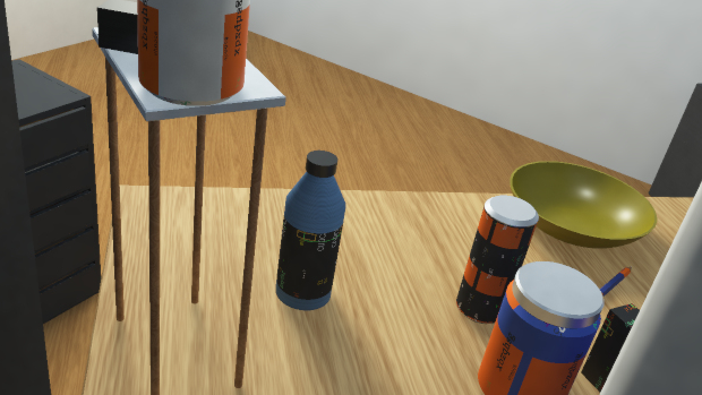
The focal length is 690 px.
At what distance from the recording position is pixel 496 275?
0.709 metres

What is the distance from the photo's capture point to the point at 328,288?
0.723m

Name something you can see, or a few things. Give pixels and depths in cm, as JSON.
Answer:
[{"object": "bowl", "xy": [583, 204], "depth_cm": 98.2}, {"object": "can", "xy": [495, 256], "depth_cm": 69.8}, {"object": "bottle", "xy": [310, 235], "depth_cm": 67.1}, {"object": "jar", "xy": [540, 340], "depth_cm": 59.0}]

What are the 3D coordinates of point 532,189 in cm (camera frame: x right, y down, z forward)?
(25.0, -1.1, 97.7)

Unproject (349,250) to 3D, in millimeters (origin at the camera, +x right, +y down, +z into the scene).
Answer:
(-2, 63, 822)

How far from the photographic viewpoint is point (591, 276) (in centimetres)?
85.2

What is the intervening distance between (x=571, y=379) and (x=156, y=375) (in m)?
0.356

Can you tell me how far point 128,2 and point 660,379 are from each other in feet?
1.359

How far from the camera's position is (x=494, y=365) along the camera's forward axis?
25.04 inches

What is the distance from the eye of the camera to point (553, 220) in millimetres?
942

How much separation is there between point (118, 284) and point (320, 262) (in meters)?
0.197

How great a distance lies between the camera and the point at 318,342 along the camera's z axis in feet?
2.250

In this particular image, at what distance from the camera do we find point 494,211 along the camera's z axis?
0.687m

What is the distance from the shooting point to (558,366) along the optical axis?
1.973 ft

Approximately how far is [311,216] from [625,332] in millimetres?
305
